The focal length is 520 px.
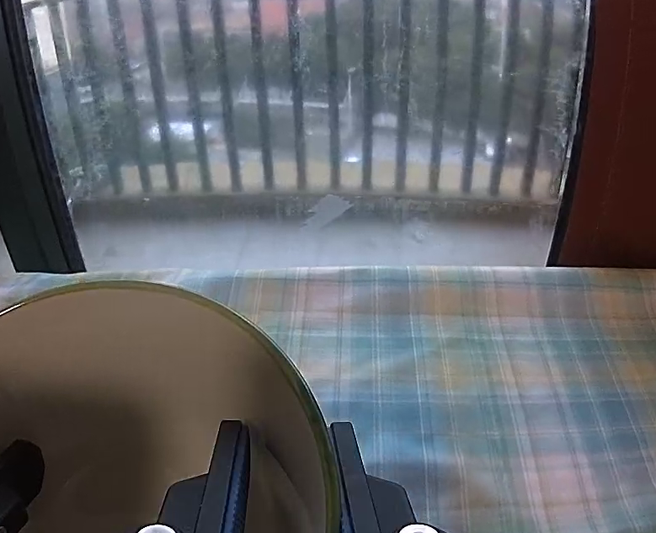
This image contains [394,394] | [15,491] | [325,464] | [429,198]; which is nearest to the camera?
[325,464]

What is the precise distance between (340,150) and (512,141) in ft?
0.70

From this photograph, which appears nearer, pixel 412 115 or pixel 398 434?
pixel 398 434

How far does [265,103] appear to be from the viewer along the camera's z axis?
1.958ft

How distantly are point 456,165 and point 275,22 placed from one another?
0.903 feet

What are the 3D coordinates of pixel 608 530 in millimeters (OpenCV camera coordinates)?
(186, 164, 268)

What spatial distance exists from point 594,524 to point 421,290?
0.833ft

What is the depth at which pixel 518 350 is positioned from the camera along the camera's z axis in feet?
1.35

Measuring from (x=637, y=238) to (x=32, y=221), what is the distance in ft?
2.42

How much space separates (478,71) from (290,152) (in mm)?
249

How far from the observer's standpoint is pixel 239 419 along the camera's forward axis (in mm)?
113

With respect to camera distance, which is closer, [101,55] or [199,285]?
[199,285]

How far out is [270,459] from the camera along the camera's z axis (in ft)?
0.35

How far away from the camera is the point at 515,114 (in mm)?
579

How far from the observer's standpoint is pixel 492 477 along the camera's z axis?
311mm

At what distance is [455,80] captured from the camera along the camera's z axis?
22.21 inches

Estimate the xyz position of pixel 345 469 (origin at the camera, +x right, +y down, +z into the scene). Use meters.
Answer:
(0.004, 0.039, 0.095)

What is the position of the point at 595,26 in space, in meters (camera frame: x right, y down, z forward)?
(0.249, -0.223, 0.396)

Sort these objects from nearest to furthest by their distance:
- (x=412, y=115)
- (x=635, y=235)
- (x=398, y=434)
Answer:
(x=398, y=434) → (x=635, y=235) → (x=412, y=115)

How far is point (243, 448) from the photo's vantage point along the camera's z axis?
0.10 m

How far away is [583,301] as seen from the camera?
0.45 meters

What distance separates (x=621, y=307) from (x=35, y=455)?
490 mm
